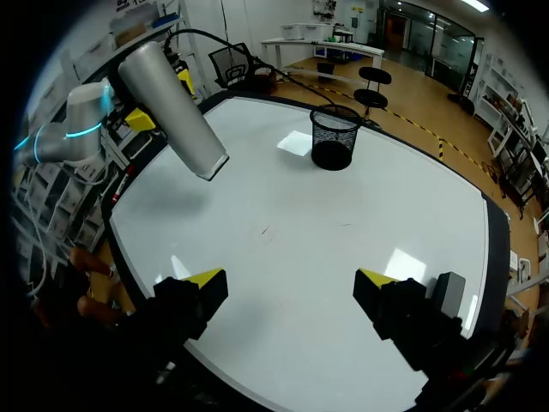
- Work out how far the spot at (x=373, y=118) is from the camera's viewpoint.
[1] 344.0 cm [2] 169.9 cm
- 2
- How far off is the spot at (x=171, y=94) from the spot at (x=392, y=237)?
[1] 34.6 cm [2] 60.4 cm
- 1
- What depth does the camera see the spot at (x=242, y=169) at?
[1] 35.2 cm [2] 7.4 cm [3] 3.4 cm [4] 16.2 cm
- 1
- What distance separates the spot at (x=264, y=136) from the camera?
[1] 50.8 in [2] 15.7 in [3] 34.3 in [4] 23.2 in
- 2
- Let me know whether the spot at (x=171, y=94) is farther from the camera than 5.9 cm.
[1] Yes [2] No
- 1
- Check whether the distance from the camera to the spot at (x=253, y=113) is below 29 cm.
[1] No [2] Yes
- 1
